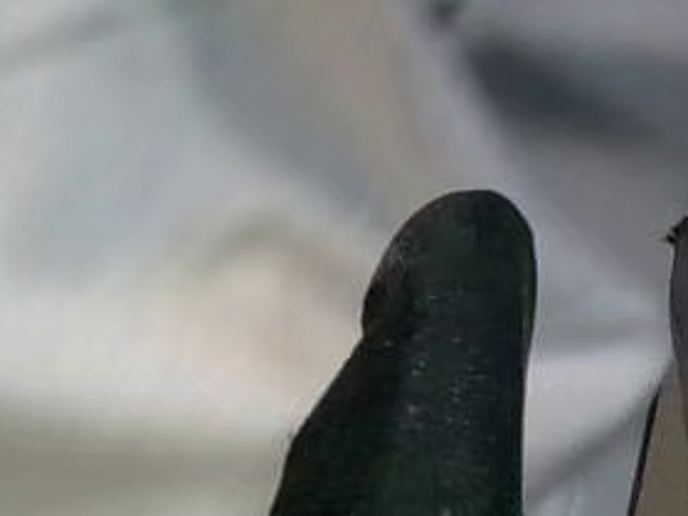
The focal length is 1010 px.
### From the camera, how far is the spot at pixel (600, 33)? A rough figure will do.
roughly 28 cm

### What's the straight distance from the spot at pixel (511, 16) over to the spot at pixel (482, 381)? A rough figure will do.
roughly 24 cm

### For the spot at pixel (511, 16) and the spot at pixel (482, 381), which is farther from the camera?
the spot at pixel (511, 16)

### Tell me how far into the scene the spot at pixel (442, 292) sits, measured from the camera. A rough figure will do.
roughly 8 cm

### Which of the spot at pixel (491, 453) or the spot at pixel (400, 243) is the shorter distance from the camera?
the spot at pixel (491, 453)

### Less than 11 cm between the lens and the spot at pixel (356, 507)? (yes/no)
yes

